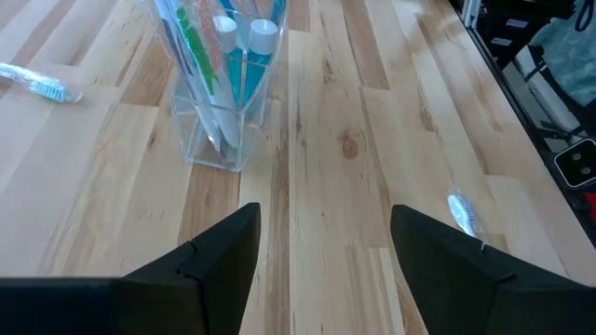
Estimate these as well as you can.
Robot self-check: advance 0.3 metres in gripper direction; still short of the plastic-wrapped toothbrush seen at (42, 85)? No
How far must the arm move sideways so the gripper is aligned with the plastic-wrapped toothbrush seen at (42, 85) (m)? 0.249 metres to the left
vertical gripper-frame offset to the plastic-wrapped toothbrush seen at (42, 85) (m)? 0.035 metres up
